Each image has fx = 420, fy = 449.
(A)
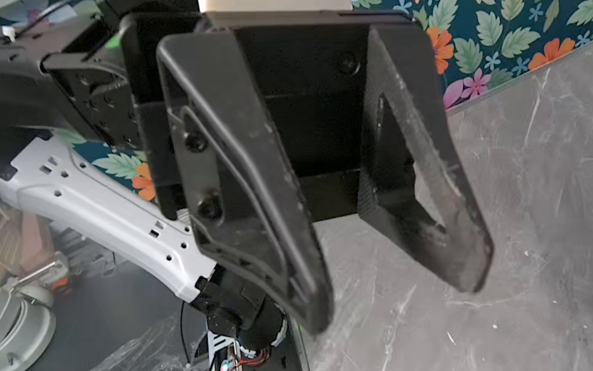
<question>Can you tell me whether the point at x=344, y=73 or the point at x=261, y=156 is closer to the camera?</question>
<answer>the point at x=261, y=156</answer>
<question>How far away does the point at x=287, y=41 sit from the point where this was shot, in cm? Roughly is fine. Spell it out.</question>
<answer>thirteen centimetres</answer>
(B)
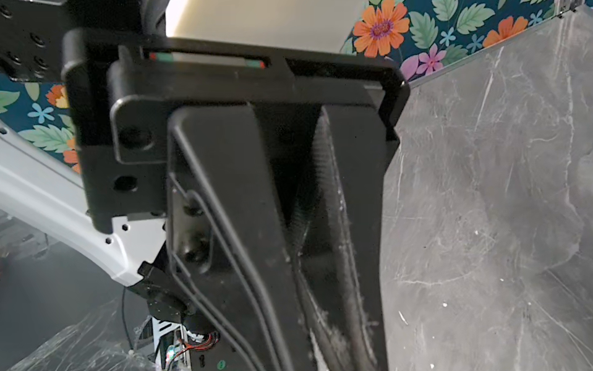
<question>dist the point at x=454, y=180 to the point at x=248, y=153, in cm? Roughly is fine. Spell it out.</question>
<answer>fifty-two centimetres</answer>
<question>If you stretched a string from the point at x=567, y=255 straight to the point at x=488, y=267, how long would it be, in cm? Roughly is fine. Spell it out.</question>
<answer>nine centimetres</answer>
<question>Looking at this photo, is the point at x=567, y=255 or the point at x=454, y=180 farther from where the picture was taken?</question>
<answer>the point at x=454, y=180</answer>
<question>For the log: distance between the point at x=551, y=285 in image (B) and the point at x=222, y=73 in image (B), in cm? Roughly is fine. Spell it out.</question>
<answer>forty-six centimetres</answer>
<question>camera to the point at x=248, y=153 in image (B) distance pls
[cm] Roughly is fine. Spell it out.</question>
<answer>eleven centimetres</answer>
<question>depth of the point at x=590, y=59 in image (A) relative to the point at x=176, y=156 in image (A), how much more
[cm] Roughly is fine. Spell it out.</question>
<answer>fifty-three centimetres</answer>
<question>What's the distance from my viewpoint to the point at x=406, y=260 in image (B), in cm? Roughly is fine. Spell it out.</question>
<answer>fifty-one centimetres</answer>
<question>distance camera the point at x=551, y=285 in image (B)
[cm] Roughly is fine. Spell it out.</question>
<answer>forty-three centimetres</answer>
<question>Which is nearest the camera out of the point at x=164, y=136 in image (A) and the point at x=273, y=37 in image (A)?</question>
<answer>the point at x=273, y=37 in image (A)</answer>
